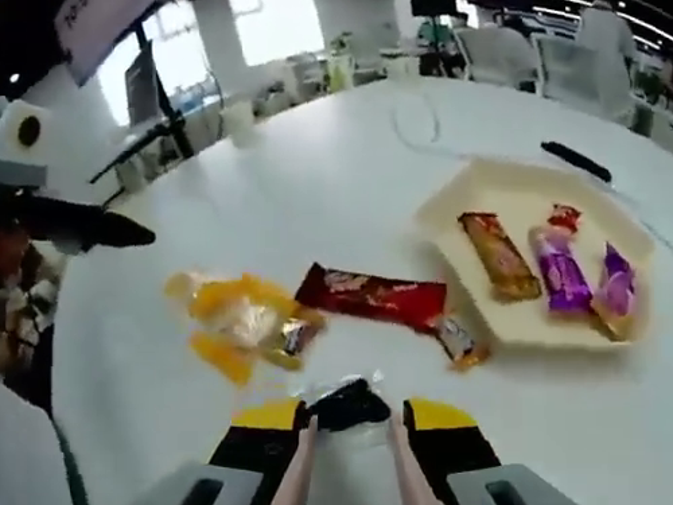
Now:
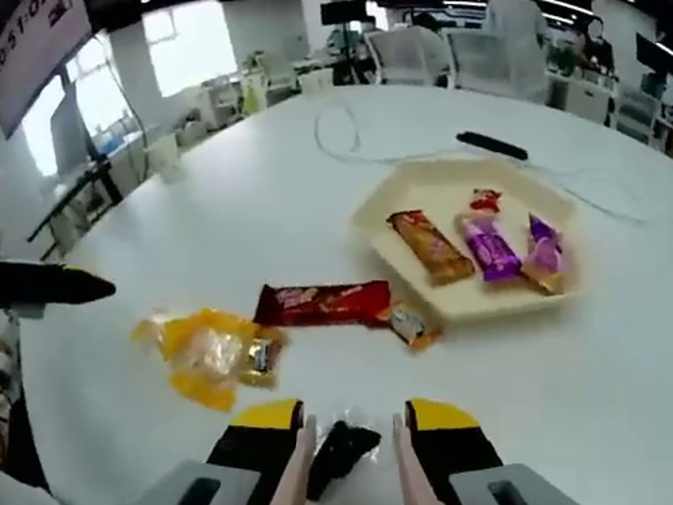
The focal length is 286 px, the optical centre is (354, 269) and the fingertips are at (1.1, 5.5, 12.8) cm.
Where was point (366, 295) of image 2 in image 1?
[419, 296]
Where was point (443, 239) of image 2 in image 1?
[514, 251]
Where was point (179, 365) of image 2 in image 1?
[206, 327]
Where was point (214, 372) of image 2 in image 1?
[240, 342]
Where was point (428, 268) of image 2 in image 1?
[493, 280]
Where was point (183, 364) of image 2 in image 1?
[210, 327]
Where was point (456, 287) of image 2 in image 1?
[519, 308]
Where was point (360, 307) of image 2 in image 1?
[409, 308]
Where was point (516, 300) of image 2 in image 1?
[578, 337]
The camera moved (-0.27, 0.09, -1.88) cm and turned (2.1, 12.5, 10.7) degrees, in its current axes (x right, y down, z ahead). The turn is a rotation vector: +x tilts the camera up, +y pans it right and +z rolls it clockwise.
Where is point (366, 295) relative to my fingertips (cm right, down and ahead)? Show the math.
Same point in image 1: (419, 296)
Lens distortion: small
Without the rotation = (419, 296) rotated by (-2.1, -12.5, -10.7) degrees = (361, 299)
Parallax in x = 361 - 366 = -5 px, too small to triangulate
Estimated depth ~ 19.8 cm
Right of the camera = (x - centre x) * depth / focal length = (366 - 354) * 19.8 / 286 = 0.8 cm
Down from the camera = (y - centre y) * depth / focal length = (295 - 269) * 19.8 / 286 = 1.8 cm
Offset = (right, down, depth) - fingertips = (0.8, 1.8, 19.8) - (1.1, 5.5, 12.8) = (-0.3, -3.7, 7.0) cm
Between the fingers? no
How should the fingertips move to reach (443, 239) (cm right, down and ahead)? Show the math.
Same point in image 1: (514, 251)
Lens distortion: too large to triangulate
Estimated depth ~ 21.8 cm
Right of the camera ~ 7.0 cm
Down from the camera ~ -2.4 cm
Offset = (right, down, depth) - fingertips = (7.0, -2.4, 21.8) - (1.1, 5.5, 12.8) = (5.9, -7.9, 9.0) cm
Between the fingers? no
